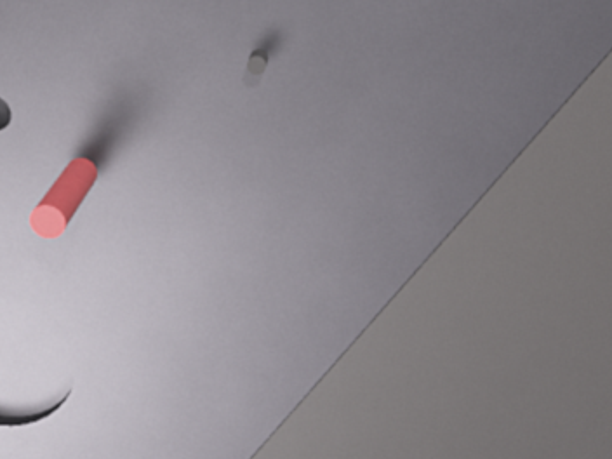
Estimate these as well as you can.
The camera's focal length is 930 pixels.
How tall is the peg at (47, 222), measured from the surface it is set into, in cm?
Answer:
about 2.7 cm
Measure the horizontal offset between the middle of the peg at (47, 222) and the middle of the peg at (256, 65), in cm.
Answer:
about 5.0 cm
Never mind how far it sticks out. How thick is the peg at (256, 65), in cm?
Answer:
about 0.4 cm
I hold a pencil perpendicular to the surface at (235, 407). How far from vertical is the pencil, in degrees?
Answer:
about 0°
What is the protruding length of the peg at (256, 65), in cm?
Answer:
about 0.6 cm
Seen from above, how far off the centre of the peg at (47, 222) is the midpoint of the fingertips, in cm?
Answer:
about 5.3 cm
